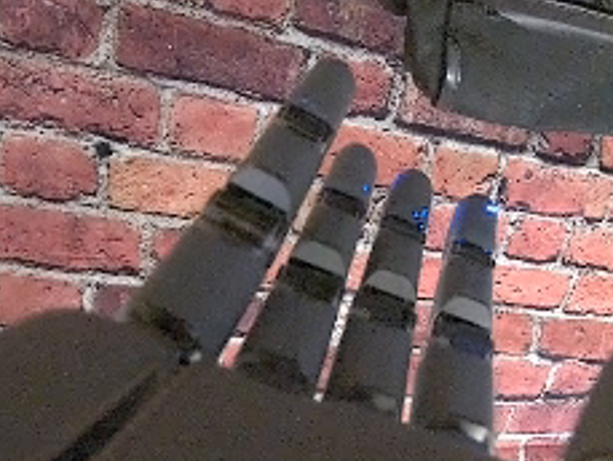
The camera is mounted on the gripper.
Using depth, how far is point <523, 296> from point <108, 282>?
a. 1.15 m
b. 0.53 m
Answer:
b. 0.53 m
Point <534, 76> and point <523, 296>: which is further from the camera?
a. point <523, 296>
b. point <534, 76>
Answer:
a. point <523, 296>
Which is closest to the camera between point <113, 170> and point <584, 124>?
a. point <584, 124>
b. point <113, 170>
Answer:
a. point <584, 124>
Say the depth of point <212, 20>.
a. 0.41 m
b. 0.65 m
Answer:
b. 0.65 m
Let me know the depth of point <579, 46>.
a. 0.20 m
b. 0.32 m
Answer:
b. 0.32 m
